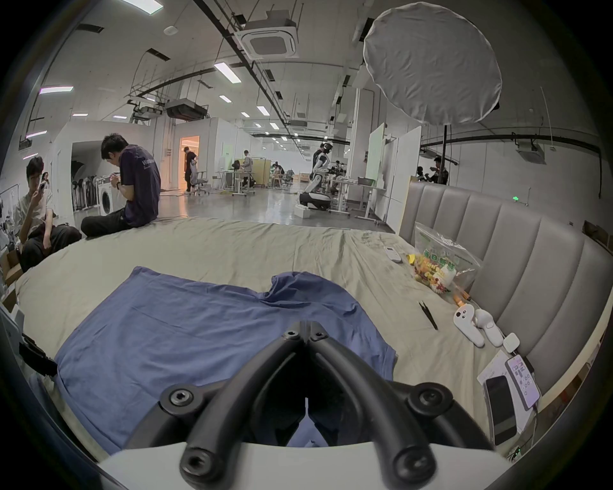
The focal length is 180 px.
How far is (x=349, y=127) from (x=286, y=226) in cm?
691.6

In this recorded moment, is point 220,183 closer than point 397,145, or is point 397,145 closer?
point 397,145

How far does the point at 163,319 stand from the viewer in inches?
11.07

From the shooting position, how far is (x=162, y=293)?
0.348 meters

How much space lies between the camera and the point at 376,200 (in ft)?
12.962

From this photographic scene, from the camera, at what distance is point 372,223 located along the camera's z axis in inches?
134.22

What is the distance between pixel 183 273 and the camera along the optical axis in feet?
1.455

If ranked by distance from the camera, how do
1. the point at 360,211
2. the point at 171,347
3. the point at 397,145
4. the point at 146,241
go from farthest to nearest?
the point at 360,211, the point at 397,145, the point at 146,241, the point at 171,347

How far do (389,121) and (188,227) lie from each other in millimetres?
6732

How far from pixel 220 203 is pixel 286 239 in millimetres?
3897

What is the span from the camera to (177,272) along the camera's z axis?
0.443 m

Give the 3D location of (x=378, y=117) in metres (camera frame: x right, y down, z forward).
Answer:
(2.326, -4.164, 4.634)

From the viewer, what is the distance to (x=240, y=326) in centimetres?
31.8

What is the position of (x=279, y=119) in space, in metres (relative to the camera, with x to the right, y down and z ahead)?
(-1.084, -5.049, 6.091)

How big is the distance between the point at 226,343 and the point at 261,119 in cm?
799.3

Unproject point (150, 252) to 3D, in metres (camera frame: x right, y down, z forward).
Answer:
(-0.588, 0.027, 0.516)

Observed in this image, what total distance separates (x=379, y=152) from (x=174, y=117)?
7.089 m

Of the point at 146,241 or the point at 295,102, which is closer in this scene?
the point at 146,241

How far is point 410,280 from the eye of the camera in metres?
0.538

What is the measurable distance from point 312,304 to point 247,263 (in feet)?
0.897

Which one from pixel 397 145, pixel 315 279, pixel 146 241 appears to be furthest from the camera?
pixel 397 145

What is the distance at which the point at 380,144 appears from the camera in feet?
10.821
